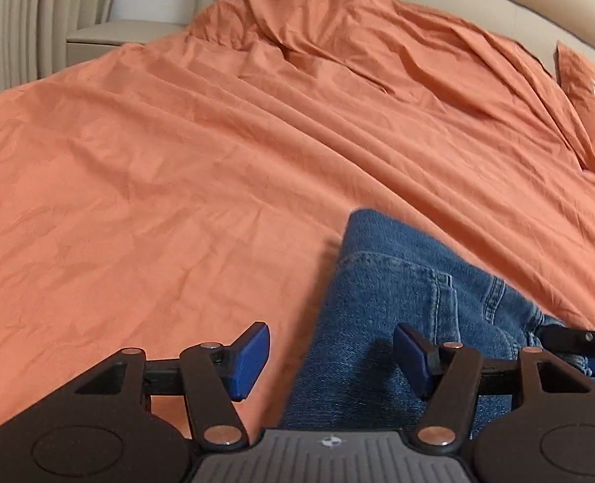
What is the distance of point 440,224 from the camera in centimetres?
33.1

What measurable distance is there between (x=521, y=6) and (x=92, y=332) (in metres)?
1.264

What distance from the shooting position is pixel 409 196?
1.119 ft

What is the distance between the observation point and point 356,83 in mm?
571

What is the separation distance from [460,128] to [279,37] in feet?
1.360

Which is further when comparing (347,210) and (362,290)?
(347,210)

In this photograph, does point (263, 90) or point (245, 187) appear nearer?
point (245, 187)

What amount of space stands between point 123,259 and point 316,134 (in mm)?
244

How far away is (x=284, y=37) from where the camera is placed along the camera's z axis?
26.66 inches

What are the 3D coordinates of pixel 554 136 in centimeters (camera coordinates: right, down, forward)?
(57.2, -24.0, 63.9)

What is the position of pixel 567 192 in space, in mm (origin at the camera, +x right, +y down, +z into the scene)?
(452, -85, 482)

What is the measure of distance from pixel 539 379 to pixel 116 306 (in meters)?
0.215

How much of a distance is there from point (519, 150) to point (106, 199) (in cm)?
63.1

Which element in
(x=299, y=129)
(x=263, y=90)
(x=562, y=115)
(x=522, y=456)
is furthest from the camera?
(x=562, y=115)

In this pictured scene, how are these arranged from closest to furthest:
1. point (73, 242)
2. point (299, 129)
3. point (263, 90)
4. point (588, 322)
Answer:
point (73, 242) < point (588, 322) < point (299, 129) < point (263, 90)

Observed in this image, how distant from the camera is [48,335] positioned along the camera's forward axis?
0.171m

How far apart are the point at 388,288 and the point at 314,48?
24.69 inches

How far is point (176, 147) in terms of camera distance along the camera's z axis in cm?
31.2

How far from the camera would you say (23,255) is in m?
0.203

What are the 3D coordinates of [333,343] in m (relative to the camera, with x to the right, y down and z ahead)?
(0.016, 0.046, 0.160)

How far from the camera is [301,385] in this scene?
5.69 inches

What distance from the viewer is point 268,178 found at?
308 millimetres

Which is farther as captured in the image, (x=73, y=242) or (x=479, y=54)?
(x=479, y=54)
